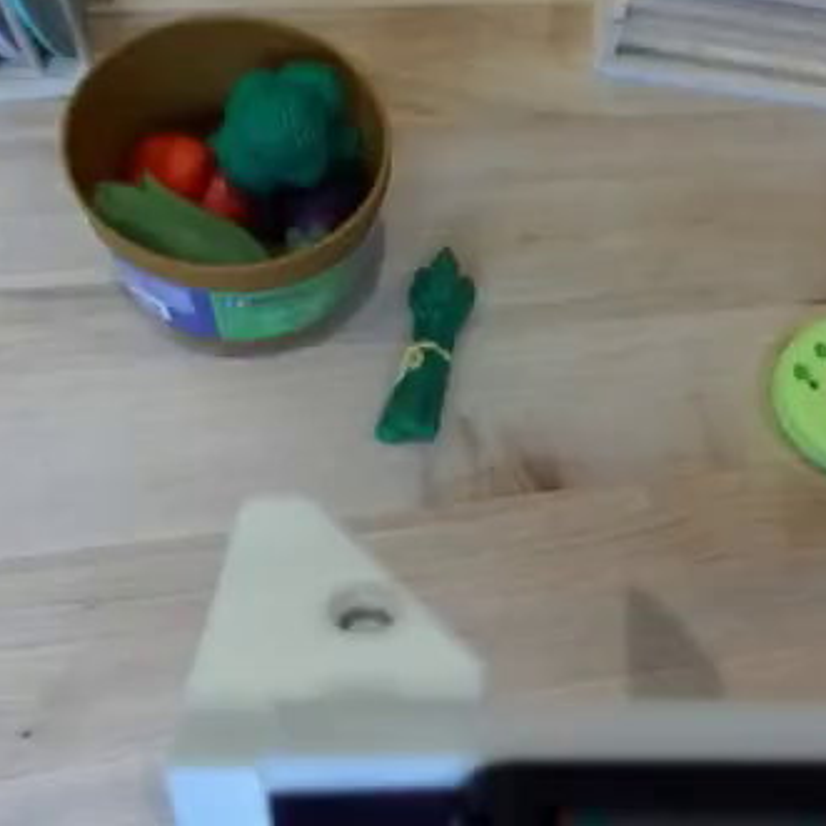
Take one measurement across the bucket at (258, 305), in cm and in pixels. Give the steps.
Real size: about 15.5 cm
Edges: (166, 25), (318, 330)
Apparent size = sqrt((318 - 166)^2 + (330 - 25)^2) = 341 px
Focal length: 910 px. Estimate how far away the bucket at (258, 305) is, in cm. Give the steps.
Depth = focal length * real size / apparent size = 910 * 15.5 / 341 = 41.4 cm
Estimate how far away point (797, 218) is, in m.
0.542
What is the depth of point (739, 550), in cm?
45.2
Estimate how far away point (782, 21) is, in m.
0.556
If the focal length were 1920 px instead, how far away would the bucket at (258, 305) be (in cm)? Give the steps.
Depth = focal length * real size / apparent size = 1920 * 15.5 / 341 = 87.3 cm
